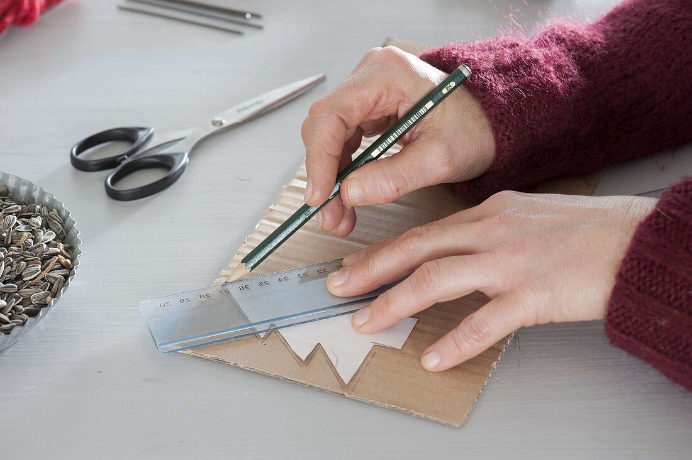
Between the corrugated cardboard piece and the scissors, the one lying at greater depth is the scissors.
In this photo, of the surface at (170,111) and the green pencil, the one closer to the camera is the green pencil.
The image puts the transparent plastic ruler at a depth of 49cm.
